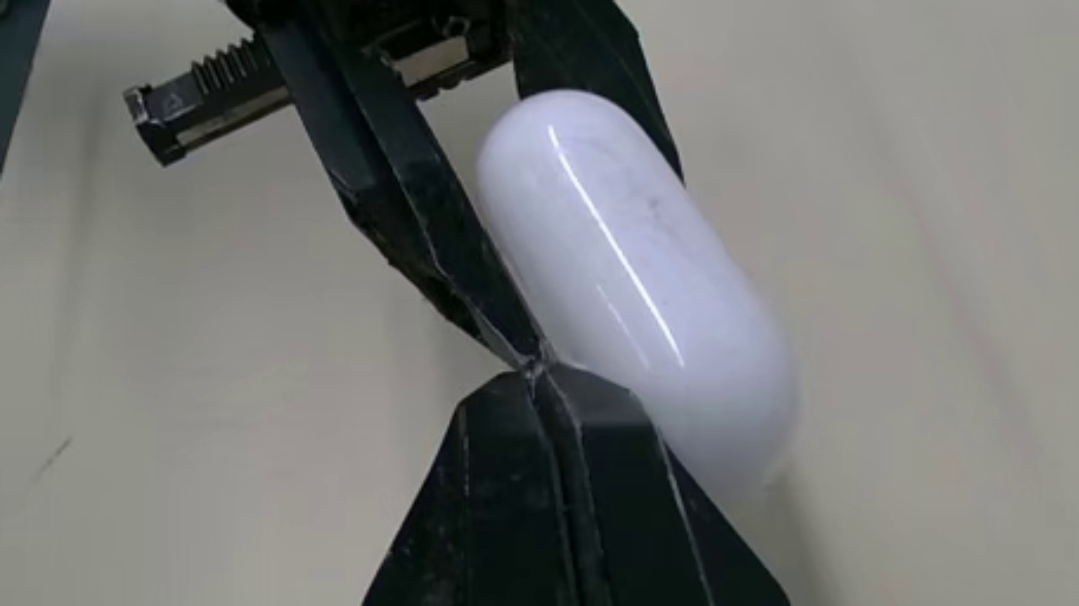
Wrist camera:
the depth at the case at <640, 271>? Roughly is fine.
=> It's roughly 10 cm from the lens.
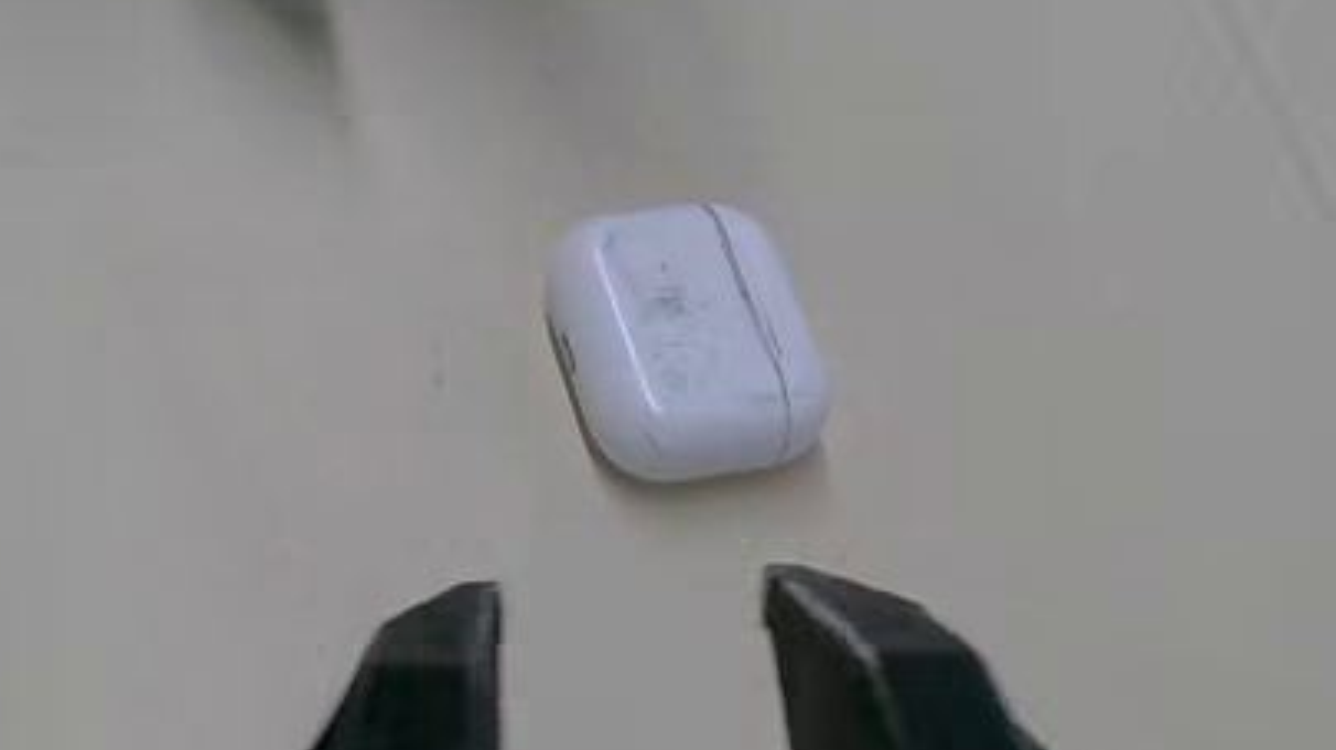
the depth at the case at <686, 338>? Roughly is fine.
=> It's roughly 21 cm from the lens.
